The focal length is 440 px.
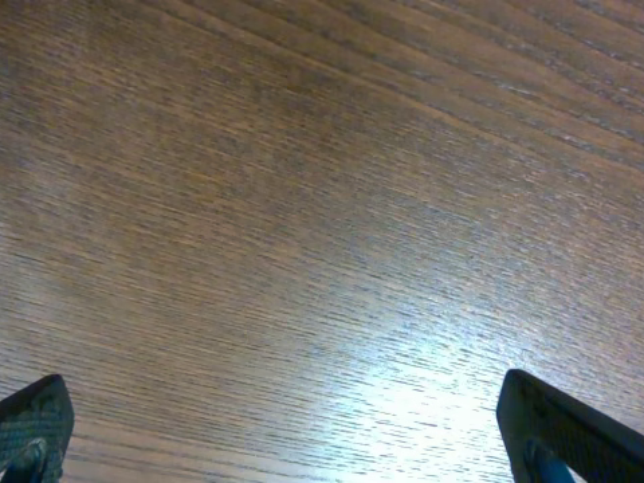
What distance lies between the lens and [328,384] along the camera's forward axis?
0.515ft

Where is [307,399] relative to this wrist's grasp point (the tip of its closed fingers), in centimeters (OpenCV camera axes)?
(0.3, 2.3, 6.3)

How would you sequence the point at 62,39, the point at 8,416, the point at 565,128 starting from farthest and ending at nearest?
1. the point at 565,128
2. the point at 62,39
3. the point at 8,416

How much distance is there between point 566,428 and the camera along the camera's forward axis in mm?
77

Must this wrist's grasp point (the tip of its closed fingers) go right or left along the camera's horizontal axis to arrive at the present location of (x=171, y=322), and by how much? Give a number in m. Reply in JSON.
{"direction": "left", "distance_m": 0.042}

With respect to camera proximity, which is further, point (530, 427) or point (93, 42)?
point (93, 42)

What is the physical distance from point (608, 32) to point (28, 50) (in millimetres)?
158

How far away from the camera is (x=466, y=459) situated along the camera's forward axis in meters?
0.176

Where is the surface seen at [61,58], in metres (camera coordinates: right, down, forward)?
(-0.070, -0.050, 0.112)

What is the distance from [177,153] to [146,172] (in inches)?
0.43

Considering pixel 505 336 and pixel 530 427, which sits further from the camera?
pixel 505 336

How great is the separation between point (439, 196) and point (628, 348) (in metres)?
0.095

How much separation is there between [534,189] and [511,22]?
0.161 ft

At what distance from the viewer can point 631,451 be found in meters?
0.065

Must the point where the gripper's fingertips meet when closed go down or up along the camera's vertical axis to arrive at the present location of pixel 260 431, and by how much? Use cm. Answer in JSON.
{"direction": "down", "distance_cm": 3.7}

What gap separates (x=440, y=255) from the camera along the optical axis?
5.67 inches

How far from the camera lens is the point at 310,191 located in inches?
5.20

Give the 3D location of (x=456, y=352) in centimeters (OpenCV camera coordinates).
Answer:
(4.7, 3.9, 15.8)

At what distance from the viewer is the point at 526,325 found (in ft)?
0.514

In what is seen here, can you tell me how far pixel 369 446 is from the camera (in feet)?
0.553

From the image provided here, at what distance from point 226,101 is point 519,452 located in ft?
0.361

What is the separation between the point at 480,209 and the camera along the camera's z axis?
0.459ft

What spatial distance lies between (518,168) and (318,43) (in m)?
0.071

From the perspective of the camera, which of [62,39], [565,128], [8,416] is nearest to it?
[8,416]

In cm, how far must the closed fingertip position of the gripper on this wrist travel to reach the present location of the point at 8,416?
5.2

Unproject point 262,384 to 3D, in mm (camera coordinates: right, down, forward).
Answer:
(-21, 51, 154)

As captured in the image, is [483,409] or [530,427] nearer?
[530,427]
